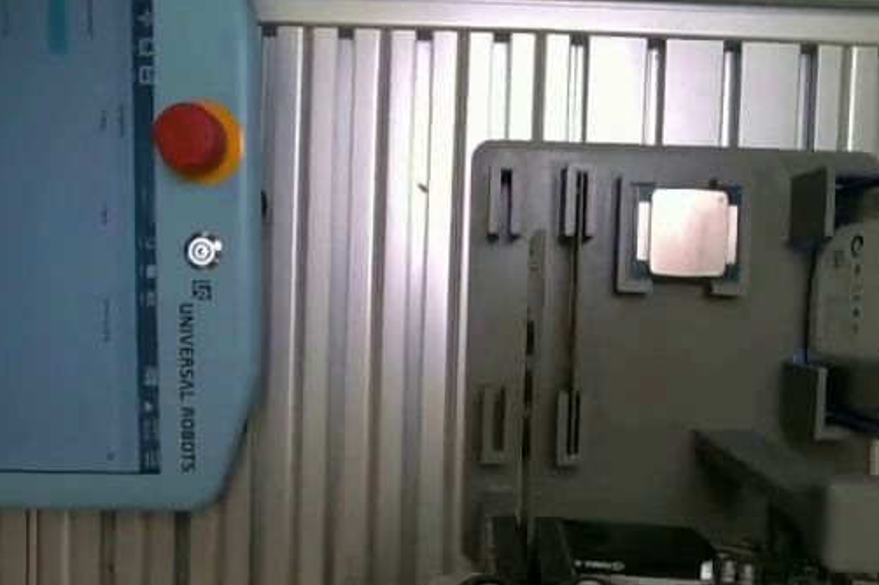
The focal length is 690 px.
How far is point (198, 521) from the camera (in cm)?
36.1
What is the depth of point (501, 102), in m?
0.36
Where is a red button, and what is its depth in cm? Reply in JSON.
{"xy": [188, 135], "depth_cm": 29.6}
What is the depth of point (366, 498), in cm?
36.1
